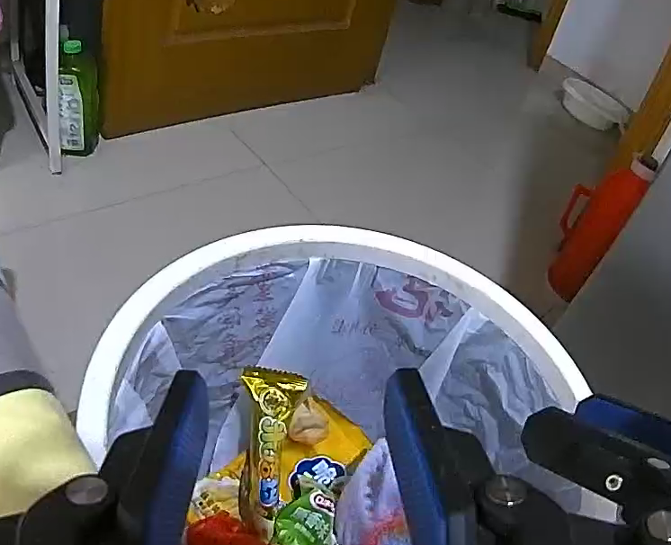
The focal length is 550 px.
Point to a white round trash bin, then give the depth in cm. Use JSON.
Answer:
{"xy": [121, 343], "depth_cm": 21.9}

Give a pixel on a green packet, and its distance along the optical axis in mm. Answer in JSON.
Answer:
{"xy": [307, 518], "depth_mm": 304}

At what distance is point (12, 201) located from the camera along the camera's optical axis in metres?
0.885

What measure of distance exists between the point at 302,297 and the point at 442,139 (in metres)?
1.264

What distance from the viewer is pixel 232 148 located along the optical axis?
117.5 centimetres

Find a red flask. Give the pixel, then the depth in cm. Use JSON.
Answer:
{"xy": [599, 226], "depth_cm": 94.8}

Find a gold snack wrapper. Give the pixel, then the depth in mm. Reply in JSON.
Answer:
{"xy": [268, 437], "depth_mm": 300}

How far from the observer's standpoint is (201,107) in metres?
1.194

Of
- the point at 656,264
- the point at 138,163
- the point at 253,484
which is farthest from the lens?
the point at 138,163

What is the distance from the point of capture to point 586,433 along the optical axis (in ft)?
0.489

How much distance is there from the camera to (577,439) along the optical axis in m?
0.149

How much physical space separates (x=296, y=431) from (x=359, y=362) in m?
0.059

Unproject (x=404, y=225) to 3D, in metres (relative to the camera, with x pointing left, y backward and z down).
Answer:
(-0.143, -1.144, -0.097)

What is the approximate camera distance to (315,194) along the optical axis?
1136mm

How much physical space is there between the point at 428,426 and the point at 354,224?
39.67 inches

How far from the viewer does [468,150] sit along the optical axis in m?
1.471

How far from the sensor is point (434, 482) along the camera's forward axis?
0.274ft

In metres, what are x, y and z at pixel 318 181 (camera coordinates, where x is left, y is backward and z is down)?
(0.035, -1.176, -0.195)

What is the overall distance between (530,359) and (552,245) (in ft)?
3.476

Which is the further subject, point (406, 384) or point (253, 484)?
point (253, 484)

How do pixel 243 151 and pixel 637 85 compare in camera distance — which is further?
pixel 637 85
